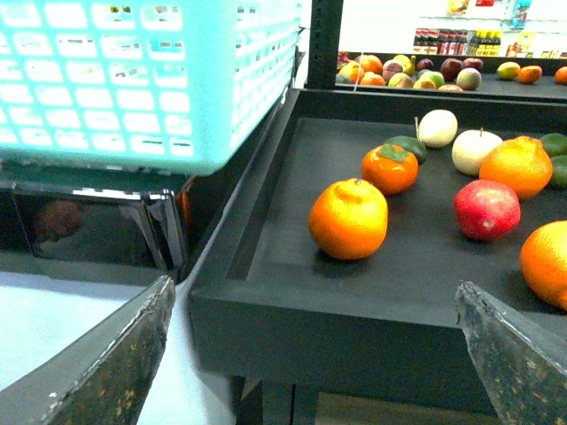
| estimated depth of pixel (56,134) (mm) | 225 |
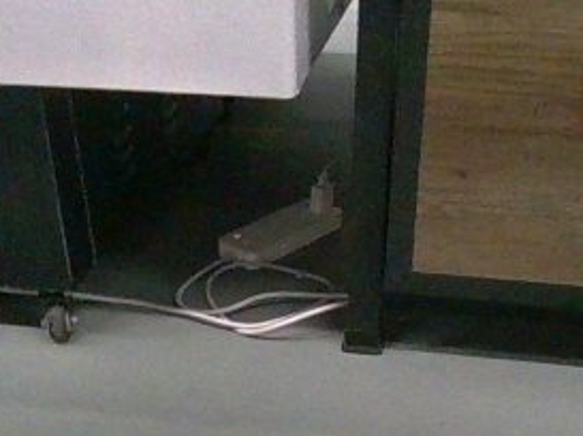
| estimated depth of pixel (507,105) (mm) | 891 |
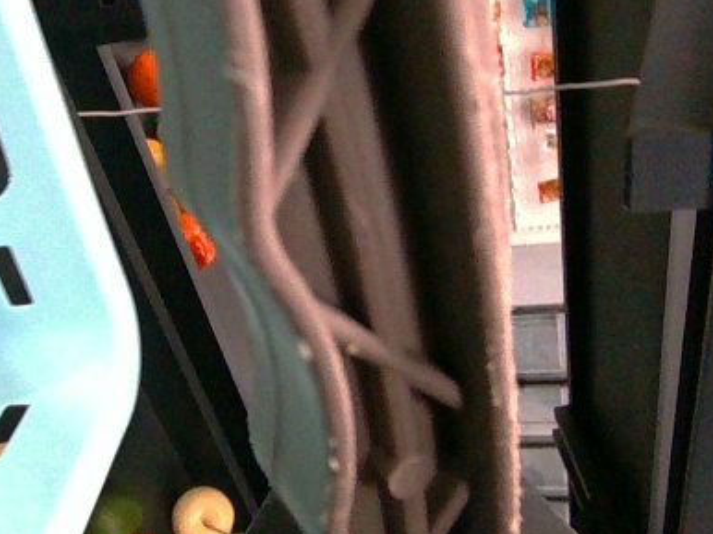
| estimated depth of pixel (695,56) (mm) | 282 |
